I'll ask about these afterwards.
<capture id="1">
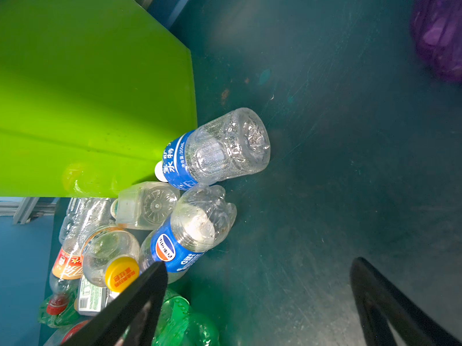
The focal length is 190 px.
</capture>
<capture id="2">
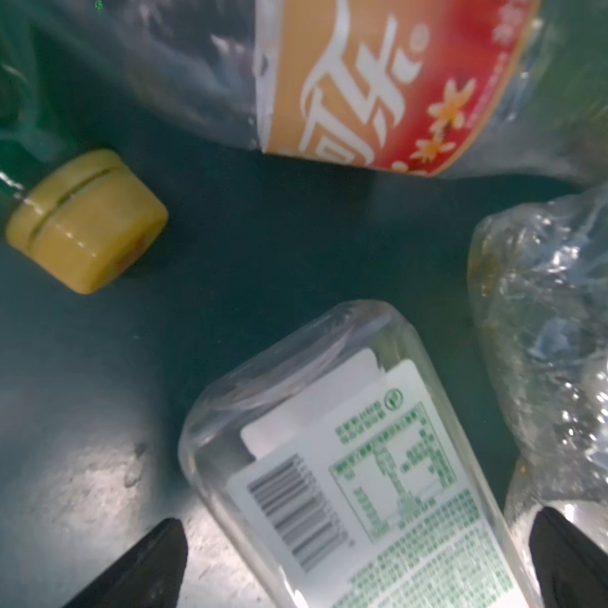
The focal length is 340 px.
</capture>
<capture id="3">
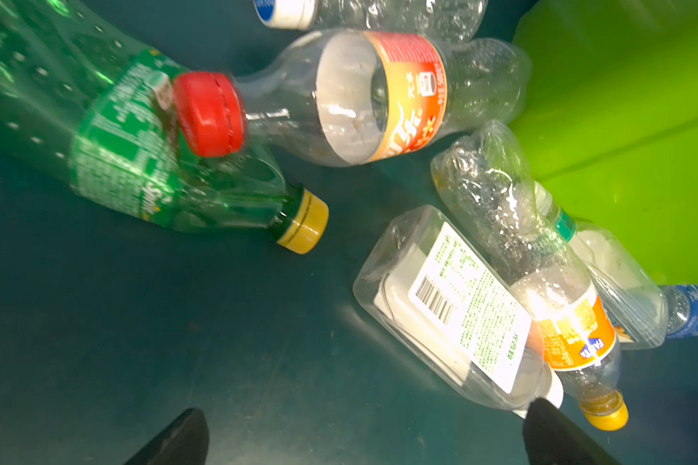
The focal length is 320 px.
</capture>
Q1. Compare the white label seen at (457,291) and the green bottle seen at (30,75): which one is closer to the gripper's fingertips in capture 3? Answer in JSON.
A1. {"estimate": "white label"}

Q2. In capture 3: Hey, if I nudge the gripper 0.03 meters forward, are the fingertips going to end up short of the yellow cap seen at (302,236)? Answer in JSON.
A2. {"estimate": true}

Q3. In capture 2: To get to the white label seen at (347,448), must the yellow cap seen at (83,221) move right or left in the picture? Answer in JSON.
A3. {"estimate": "right"}

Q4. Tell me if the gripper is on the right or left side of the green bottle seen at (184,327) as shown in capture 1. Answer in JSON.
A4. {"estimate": "right"}

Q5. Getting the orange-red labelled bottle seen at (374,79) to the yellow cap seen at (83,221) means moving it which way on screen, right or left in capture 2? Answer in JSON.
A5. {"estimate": "left"}

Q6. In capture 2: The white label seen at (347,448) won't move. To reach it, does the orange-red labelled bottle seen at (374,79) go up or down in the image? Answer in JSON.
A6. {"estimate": "down"}

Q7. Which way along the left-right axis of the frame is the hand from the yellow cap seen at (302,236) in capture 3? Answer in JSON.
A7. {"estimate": "right"}

